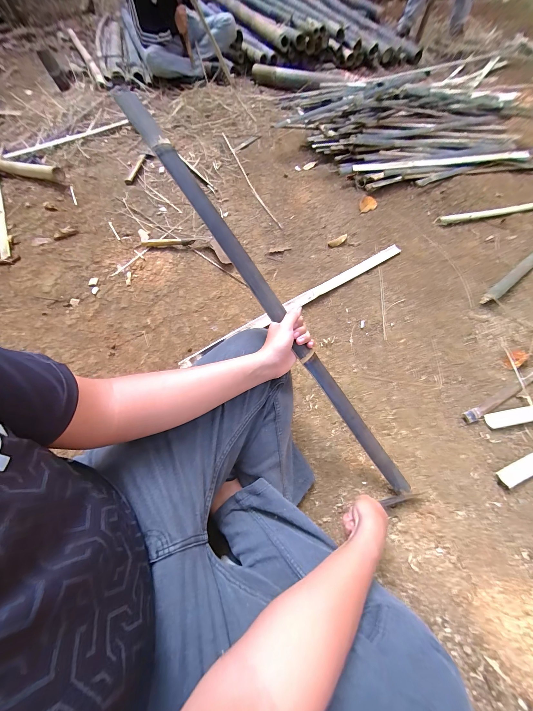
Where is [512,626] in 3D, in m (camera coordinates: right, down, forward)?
(0.458, 0.503, 0.461)

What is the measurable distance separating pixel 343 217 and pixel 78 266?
106.6 centimetres

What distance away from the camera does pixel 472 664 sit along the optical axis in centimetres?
43.7

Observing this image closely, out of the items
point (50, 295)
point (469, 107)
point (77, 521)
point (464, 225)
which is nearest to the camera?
point (77, 521)

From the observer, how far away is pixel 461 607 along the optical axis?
1.578 ft

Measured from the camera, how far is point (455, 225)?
1.024 m

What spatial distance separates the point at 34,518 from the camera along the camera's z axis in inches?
7.74

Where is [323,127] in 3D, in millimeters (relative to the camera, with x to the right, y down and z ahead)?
(285, -1149, 1249)

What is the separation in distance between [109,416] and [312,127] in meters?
1.605

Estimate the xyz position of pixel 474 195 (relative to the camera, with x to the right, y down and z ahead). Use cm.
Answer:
(91.8, -70.5, 109.3)

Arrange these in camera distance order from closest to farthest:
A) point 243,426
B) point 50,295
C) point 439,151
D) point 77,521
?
point 77,521 < point 243,426 < point 50,295 < point 439,151

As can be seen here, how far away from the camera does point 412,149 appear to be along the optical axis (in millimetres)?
1131

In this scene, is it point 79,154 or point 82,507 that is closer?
point 82,507

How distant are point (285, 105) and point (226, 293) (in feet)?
4.551

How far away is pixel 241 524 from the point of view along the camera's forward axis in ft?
1.473

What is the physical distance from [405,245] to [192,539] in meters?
1.114

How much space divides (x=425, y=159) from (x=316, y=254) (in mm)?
743

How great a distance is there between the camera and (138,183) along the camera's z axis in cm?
120.1

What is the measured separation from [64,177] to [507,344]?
2.000 metres

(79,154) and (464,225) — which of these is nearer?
(464,225)

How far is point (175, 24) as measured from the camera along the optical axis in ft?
4.279

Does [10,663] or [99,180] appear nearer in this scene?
[10,663]

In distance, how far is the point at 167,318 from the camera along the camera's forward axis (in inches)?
32.44
